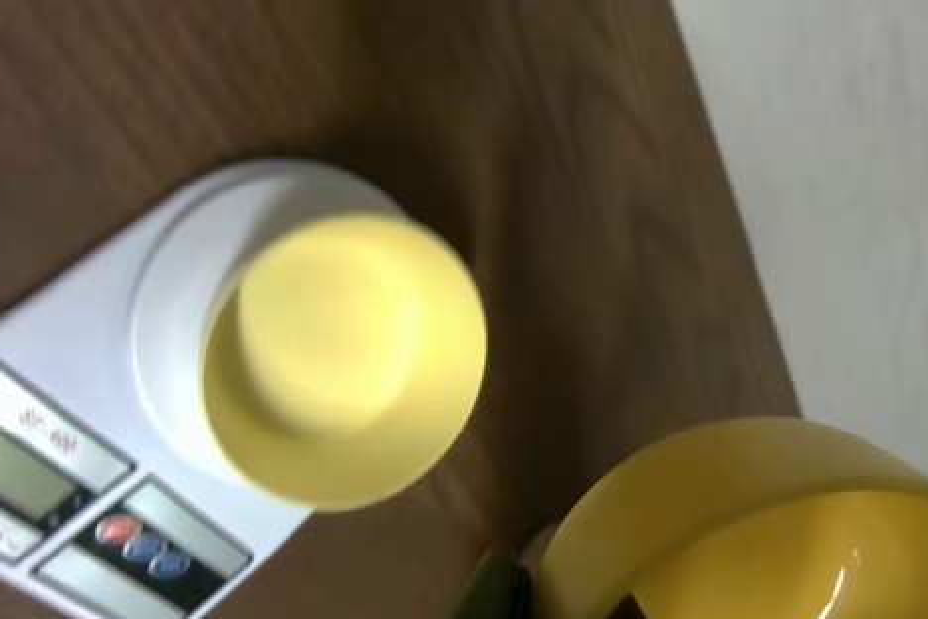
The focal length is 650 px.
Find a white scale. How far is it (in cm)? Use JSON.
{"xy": [74, 487], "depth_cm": 25.3}
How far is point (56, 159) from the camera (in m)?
0.24
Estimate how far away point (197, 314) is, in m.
0.25
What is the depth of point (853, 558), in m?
0.10
